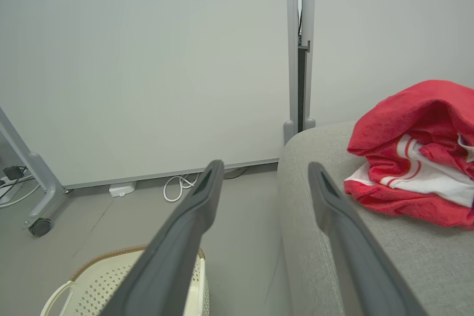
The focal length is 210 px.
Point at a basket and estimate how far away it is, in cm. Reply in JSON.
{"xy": [96, 280], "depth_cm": 46.5}
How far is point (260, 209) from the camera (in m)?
0.76
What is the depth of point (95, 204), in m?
0.84
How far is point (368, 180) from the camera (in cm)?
29.2
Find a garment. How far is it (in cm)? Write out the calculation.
Pixel: (455, 150)
Opposite edges: (433, 222), (462, 86)
Span in pixels = √((462 − 433)² + (222 − 86)²) = 139 px
Real span ≈ 14.7 cm
Depth = focal length × real span ÷ span in pixels = 210 × 14.7 ÷ 139 = 22.2 cm
